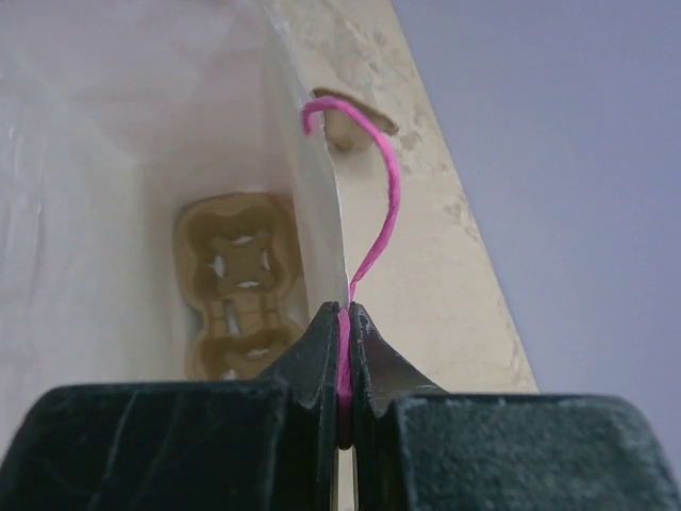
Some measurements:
Input: Distance of the spot at [443, 58] relative to the spot at [508, 375]? Give it in centimeters. Format: JSON
Output: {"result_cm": 48.6}
Input: nearer the camera? the spot at [443, 58] or the spot at [642, 312]
Format: JSON
Output: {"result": "spot at [642, 312]"}
Input: is the spot at [431, 324] behind the spot at [467, 142] depth-wise
Format: JSON
Output: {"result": false}
Input: Depth to the spot at [508, 375], please. Give it in centimeters. Format: JSON
Output: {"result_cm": 59.3}
Input: how far away is the spot at [413, 182] from the camera in this shot
Give it in centimeters. Format: JSON
Output: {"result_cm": 60.3}
Input: How far from the spot at [431, 324] is the spot at [467, 142]? Give it in centimeters. Format: JSON
Output: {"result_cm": 28.9}
Input: What's the distance to the spot at [420, 103] from the camera position? Give it in centimeters. Format: JSON
Output: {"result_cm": 66.3}
